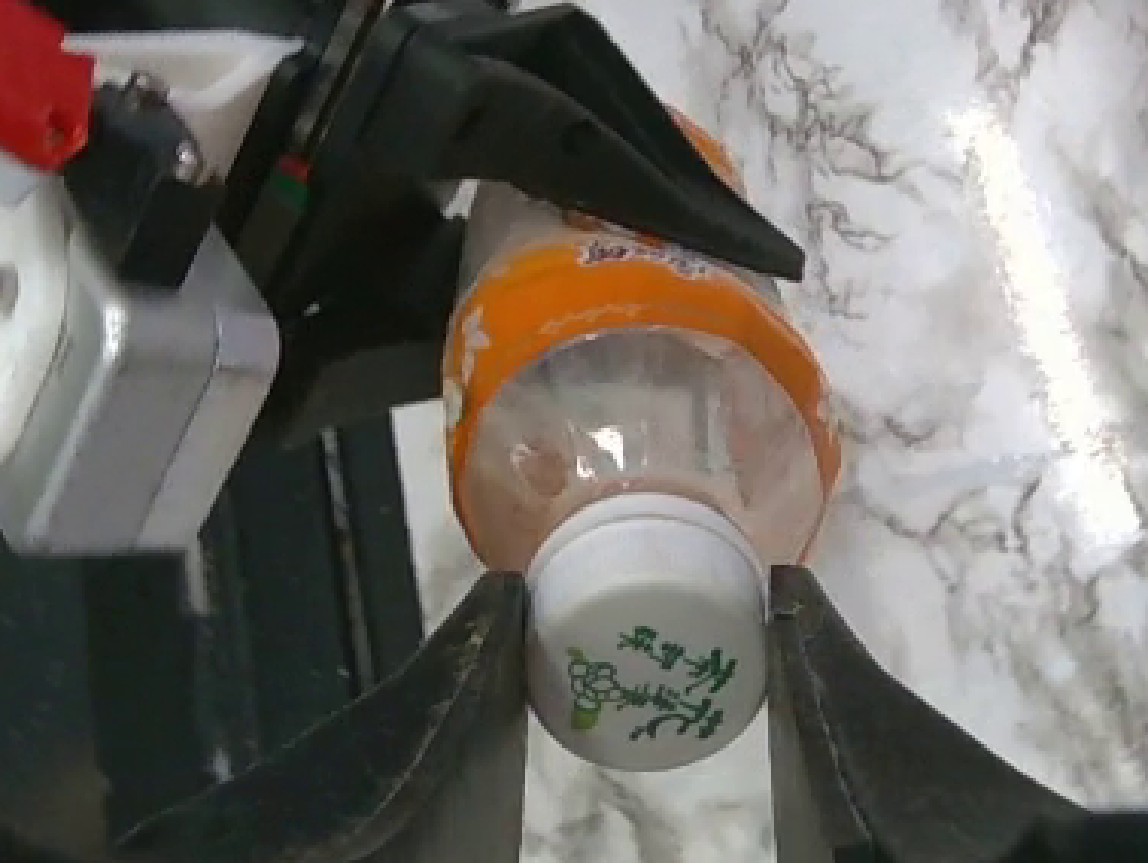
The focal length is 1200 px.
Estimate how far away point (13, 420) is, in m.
0.151
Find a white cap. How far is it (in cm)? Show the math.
Pixel: (651, 584)
Edges: (529, 630), (763, 630)
Span in the image = 763 − 529 = 234 px
True span ≈ 2.6 cm
Depth = focal length × true span / span in the image = 1200 × 2.6 / 234 = 13.3 cm
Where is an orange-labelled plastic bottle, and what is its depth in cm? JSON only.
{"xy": [645, 454], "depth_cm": 16.0}
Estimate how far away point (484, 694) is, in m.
0.105
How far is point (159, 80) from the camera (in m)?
0.152
